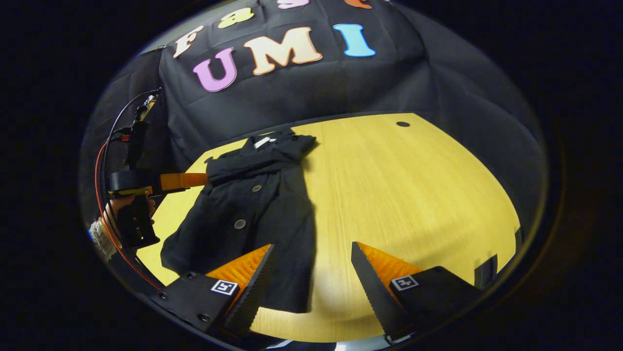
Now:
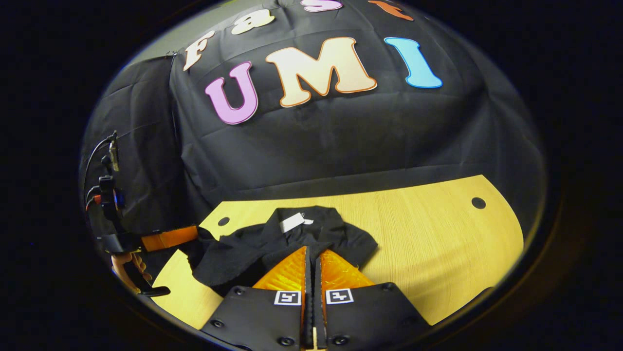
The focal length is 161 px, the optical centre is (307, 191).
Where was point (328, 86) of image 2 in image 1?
[287, 60]
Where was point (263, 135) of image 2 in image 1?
[239, 96]
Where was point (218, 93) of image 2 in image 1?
[204, 70]
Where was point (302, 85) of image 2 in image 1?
[269, 60]
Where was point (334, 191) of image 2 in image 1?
hidden
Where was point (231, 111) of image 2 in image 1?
[215, 82]
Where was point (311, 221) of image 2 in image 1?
[275, 139]
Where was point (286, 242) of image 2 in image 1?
[257, 151]
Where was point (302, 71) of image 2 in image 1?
[270, 51]
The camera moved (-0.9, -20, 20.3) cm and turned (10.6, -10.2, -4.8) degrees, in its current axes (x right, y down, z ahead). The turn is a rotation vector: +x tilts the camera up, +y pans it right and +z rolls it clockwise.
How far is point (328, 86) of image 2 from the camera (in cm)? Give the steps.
Match in image 1: (287, 60)
Lens distortion: too large to triangulate
Depth: about 43.9 cm
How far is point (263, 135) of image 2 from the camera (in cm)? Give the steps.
Match in image 1: (239, 96)
Lens distortion: too large to triangulate
Depth: about 60.4 cm
